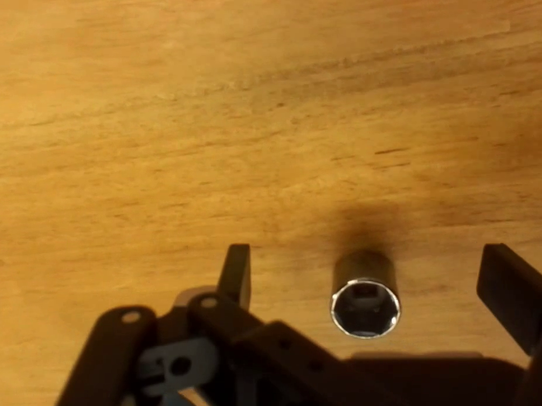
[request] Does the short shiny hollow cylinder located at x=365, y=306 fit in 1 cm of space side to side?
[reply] Nope.
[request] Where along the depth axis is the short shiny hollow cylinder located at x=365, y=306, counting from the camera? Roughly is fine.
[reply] Around 17 cm.
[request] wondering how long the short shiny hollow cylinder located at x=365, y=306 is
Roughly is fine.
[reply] Around 4 cm.
